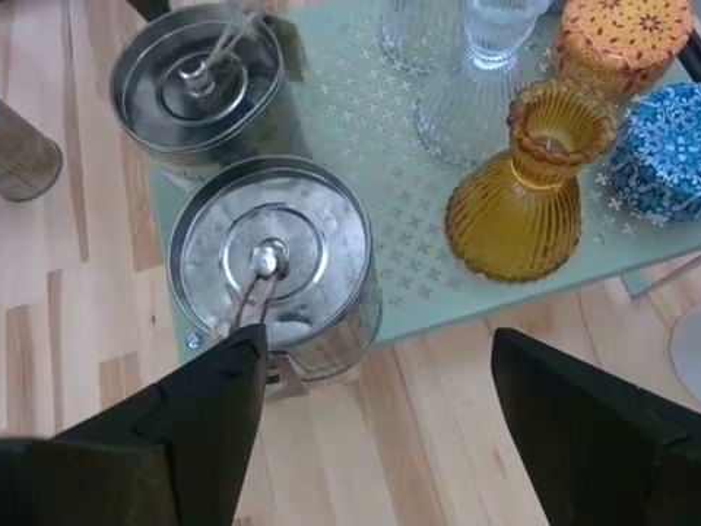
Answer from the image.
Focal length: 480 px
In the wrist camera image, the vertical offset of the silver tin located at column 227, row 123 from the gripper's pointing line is 4.1 centimeters up.
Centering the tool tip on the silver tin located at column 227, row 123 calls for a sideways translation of 5.6 centimeters to the left.
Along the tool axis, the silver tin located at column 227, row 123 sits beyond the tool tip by 11.1 centimeters.
